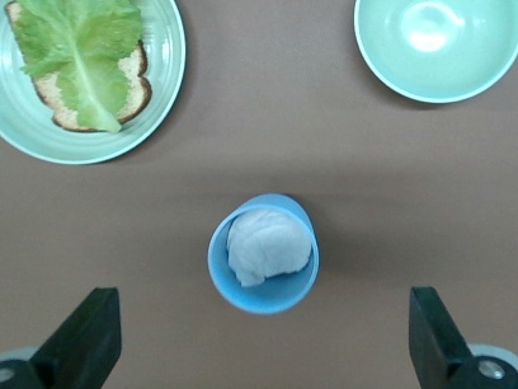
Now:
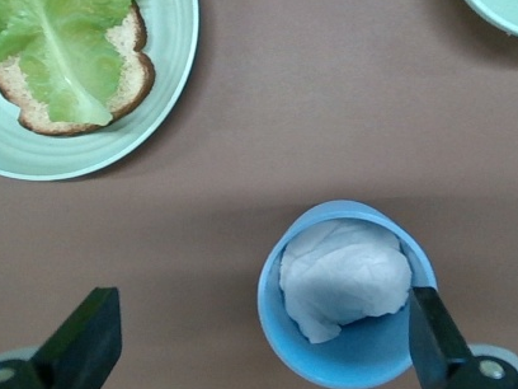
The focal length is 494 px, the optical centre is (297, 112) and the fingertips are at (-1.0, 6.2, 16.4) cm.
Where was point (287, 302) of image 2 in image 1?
[229, 259]
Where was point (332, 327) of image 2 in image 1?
[258, 277]
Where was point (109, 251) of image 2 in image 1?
[113, 216]
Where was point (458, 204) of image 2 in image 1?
[361, 200]
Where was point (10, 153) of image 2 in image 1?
[44, 141]
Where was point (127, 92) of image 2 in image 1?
[131, 105]
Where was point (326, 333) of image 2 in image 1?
[254, 281]
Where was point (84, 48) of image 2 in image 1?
[102, 74]
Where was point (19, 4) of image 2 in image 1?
[58, 38]
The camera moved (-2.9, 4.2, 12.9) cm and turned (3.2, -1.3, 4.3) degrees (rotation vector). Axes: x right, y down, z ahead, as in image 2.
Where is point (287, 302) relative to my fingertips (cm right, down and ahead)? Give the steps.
In image 1: (229, 259)
Lens distortion: small
Without the rotation = (229, 259) rotated by (-3.2, 1.3, -4.3) degrees = (252, 293)
Shift in x = 252 − 287 = -35 px
Pixels from centre = 252 − 297 = -45 px
Depth = (focal length × move right − pixels from centre × move ahead) / shift = (494 × (-2.9) − (-45) × 12.9) / (-35) = (-1432.6 − (-580.5)) / (-35) = -852.1 / (-35) = 24.3 cm
Right of the camera = (x − centre x) × depth / focal length = (287 − 297) × 24.3 / 494 = -0.5 cm
Down from the camera = (y − centre y) × depth / focal length = (302 − 112) × 24.3 / 494 = 9.3 cm
From the fingertips = (right, down, depth) − fingertips = (-0.5, 9.3, 24.3) − (-1.0, 6.2, 16.4) = (0.5, 3.1, 7.9) cm
If I closed now, would that point be between the fingertips? no
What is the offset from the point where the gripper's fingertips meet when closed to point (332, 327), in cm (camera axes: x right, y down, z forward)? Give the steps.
In image 1: (258, 277)
Lens distortion: small
Without the rotation = (258, 277) rotated by (-3.2, 1.3, -4.3) degrees = (282, 310)
Shift in x = 282 − 332 = -50 px
Pixels from centre = 282 − 297 = -15 px
Depth = (focal length × move right − pixels from centre × move ahead) / shift = (494 × (-2.9) − (-15) × 12.9) / (-50) = (-1432.6 − (-193.5)) / (-50) = -1239.1 / (-50) = 24.8 cm
Right of the camera = (x − centre x) × depth / focal length = (332 − 297) × 24.8 / 494 = 1.8 cm
Down from the camera = (y − centre y) × depth / focal length = (327 − 112) × 24.8 / 494 = 10.8 cm
From the fingertips = (right, down, depth) − fingertips = (1.8, 10.8, 24.8) − (-1.0, 6.2, 16.4) = (2.8, 4.6, 8.4) cm
If I closed now, would that point be between the fingertips? no
